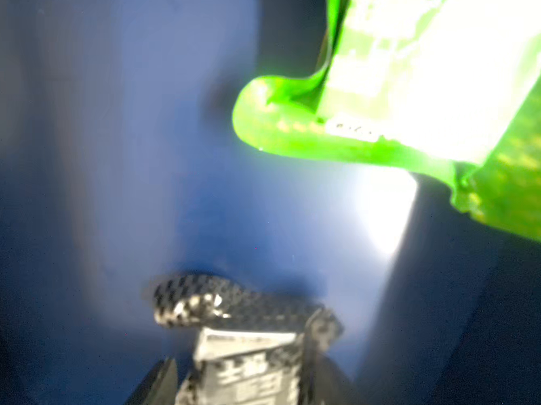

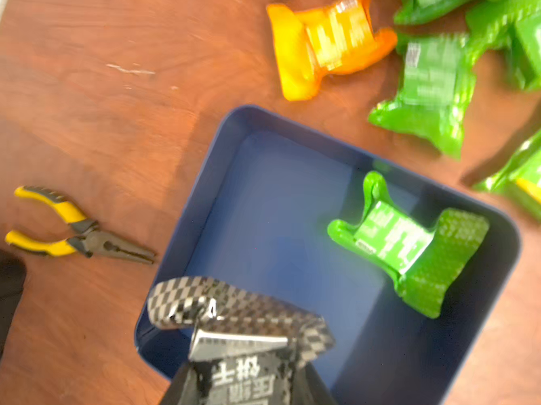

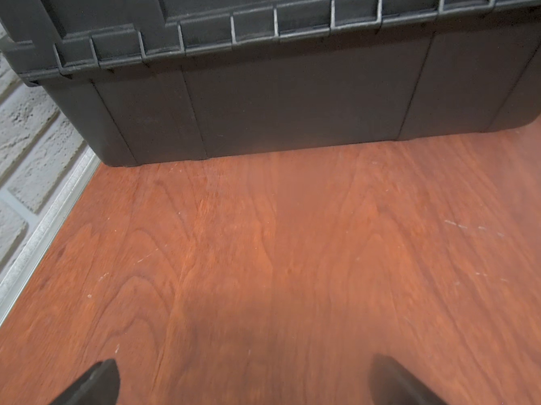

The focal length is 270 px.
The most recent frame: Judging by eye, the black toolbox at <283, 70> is 19 centimetres from the camera.
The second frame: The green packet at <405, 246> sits 20 centimetres from the camera.
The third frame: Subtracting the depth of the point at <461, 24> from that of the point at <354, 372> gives -3 centimetres.
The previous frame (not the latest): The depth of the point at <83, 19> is 28 centimetres.
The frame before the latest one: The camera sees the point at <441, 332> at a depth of 19 centimetres.
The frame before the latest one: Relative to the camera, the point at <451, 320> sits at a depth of 19 centimetres.
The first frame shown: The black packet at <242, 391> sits 9 centimetres from the camera.
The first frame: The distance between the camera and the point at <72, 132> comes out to 8 centimetres.
